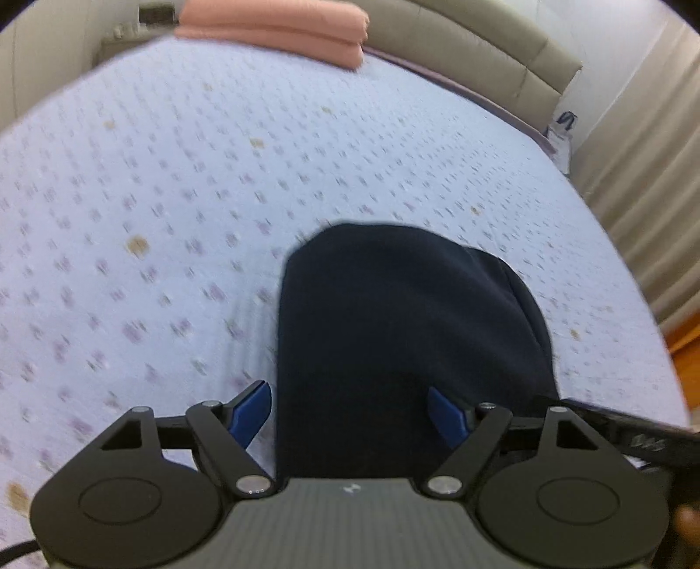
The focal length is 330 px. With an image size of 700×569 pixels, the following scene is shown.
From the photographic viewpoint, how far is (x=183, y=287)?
227 mm

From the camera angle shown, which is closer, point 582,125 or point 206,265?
point 206,265

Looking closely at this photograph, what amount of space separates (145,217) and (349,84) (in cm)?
67.5

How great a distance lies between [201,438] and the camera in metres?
0.08

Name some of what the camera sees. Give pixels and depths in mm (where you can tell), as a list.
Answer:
- padded headboard (481, 47): 1036 mm
- dark garment (393, 328)
- folded pink blanket (279, 34): 670 mm
- bedspread (153, 197): 263 mm

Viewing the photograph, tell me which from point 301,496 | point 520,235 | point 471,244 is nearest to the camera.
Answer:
point 301,496

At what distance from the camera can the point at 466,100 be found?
115.0 cm

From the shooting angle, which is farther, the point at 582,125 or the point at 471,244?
the point at 582,125

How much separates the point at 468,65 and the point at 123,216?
154.4 centimetres

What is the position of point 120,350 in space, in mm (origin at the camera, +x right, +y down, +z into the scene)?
(-154, 29, 181)

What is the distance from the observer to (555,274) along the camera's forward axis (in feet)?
1.55

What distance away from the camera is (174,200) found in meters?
0.27

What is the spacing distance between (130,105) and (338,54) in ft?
2.15

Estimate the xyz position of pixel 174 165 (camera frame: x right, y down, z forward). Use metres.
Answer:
(-0.190, -0.157, 0.298)

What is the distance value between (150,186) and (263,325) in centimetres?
19.6

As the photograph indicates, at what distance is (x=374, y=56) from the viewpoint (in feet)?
3.51

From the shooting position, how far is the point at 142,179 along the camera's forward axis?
0.886 feet

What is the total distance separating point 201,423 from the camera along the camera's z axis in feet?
0.27
